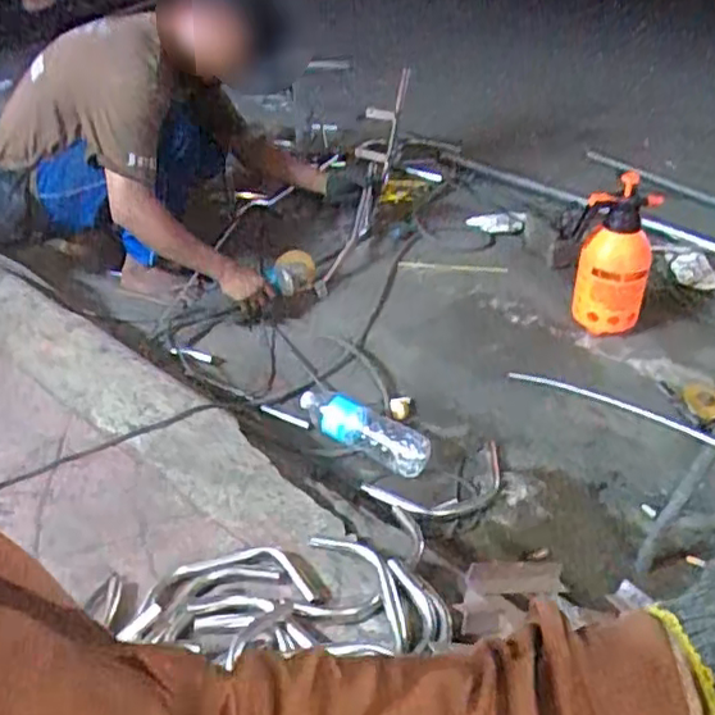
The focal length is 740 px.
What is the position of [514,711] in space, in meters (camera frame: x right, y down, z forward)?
(0.064, 0.144, 0.302)

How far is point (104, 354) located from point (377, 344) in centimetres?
57.0

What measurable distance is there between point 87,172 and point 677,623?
4.825 ft

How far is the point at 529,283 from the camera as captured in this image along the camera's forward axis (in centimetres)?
165.2

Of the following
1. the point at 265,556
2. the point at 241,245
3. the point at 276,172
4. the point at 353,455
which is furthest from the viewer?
the point at 241,245

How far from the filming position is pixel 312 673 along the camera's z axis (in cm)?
31.8

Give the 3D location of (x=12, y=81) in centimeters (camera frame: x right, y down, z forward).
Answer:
(-107.6, -86.1, 231.3)

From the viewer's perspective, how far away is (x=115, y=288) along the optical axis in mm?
1849

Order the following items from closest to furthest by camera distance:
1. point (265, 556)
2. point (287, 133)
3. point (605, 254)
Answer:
point (265, 556)
point (605, 254)
point (287, 133)

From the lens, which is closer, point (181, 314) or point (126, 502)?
point (126, 502)

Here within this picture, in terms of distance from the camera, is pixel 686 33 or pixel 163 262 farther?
pixel 686 33

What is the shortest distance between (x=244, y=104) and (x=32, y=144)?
95.4cm

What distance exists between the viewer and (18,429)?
47.06 inches

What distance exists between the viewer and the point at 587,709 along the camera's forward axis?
297 millimetres

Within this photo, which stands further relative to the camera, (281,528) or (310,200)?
(310,200)

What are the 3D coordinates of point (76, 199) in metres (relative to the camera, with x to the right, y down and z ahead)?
(-0.606, -0.341, 1.599)

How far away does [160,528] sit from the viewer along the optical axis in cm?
102.3

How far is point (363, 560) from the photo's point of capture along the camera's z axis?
951 millimetres

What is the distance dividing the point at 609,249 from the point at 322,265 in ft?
2.251

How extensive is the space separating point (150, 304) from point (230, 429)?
738 mm

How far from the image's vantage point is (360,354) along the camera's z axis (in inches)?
63.45

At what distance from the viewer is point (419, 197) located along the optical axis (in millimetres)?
2029

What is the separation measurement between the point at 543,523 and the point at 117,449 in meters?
0.695
